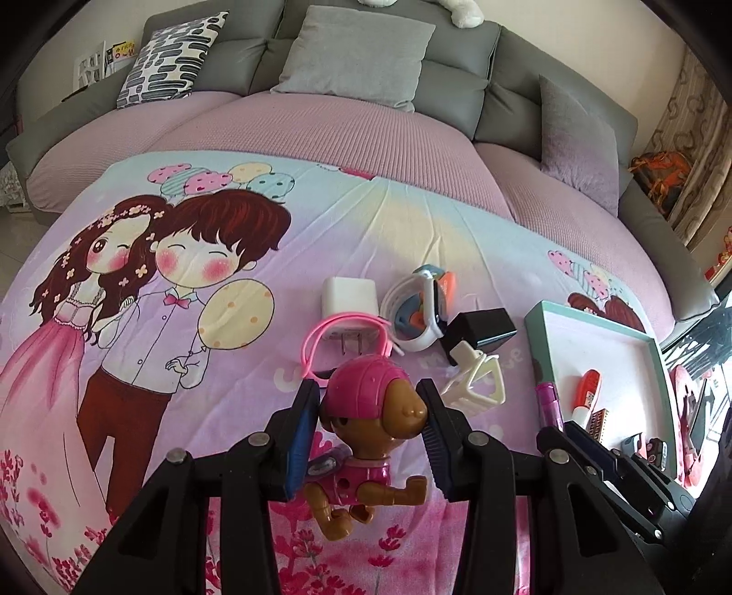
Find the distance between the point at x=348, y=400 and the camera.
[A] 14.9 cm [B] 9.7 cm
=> [B]
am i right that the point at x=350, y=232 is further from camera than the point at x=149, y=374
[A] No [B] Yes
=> [B]
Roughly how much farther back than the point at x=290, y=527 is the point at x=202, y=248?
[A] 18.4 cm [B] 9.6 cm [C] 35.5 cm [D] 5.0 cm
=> [B]
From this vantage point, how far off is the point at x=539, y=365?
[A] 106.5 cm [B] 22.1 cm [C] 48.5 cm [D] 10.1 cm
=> [B]
